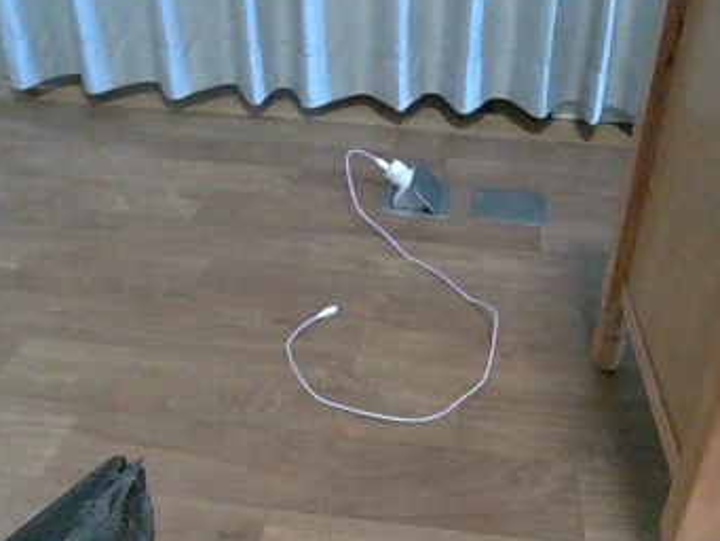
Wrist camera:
Question: How far does the spot at pixel x=191, y=248 lie from the point of view of this shot?
Answer: 130 centimetres

Question: Guess how far the spot at pixel x=195, y=292 is from the lens.
Answer: 119 centimetres

Question: Please tell me whether the spot at pixel x=235, y=366 or the spot at pixel x=463, y=41 is farther from the camera.
Answer: the spot at pixel x=463, y=41

Question: Say which is more distant from the camera: the spot at pixel x=383, y=375 or the spot at pixel x=431, y=258.
Answer: the spot at pixel x=431, y=258

Question: Let me know the depth of the spot at pixel x=203, y=241.
Answer: 132 centimetres

Question: Based on this photo, what's the distance between the spot at pixel x=383, y=375 and the spot at pixel x=463, y=41?
Answer: 90 centimetres

Question: How far are the spot at pixel x=431, y=258 and the spot at pixel x=203, y=241 from each other?
Answer: 35 centimetres

